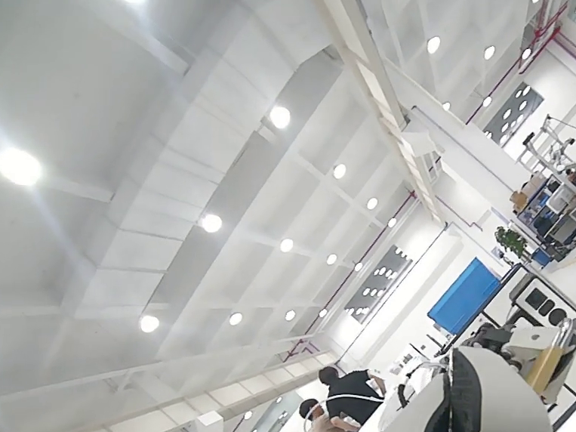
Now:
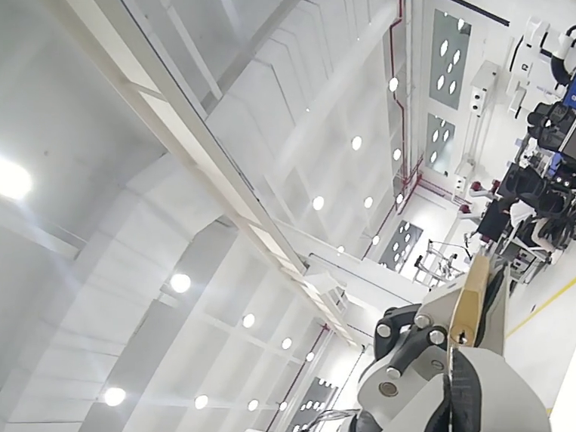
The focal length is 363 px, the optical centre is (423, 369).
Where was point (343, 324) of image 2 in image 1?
[431, 194]
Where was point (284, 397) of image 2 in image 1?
[361, 258]
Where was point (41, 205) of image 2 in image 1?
[156, 11]
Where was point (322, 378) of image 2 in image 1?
[399, 248]
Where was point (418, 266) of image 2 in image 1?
[526, 145]
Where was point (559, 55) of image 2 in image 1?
out of view
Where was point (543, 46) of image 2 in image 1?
out of view
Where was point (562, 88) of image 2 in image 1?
out of view
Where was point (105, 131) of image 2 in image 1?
out of view
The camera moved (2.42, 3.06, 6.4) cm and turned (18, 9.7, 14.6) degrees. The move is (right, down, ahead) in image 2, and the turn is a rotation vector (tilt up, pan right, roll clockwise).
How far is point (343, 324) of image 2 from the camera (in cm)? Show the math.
Match in image 1: (431, 194)
Lens distortion: small
Without the rotation = (431, 194) rotated by (-18, -9.7, -14.6) degrees = (344, 328)
Disparity in y = 328 - 324 = 4 px, too small to triangulate
Depth ≈ 609.5 cm
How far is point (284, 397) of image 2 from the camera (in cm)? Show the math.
Match in image 1: (361, 258)
Lens distortion: small
Without the rotation = (361, 258) rotated by (-18, -9.7, -14.6) degrees = (287, 399)
Disparity in x = 287 - 284 = 3 px, too small to triangulate
Depth ≈ 632.1 cm
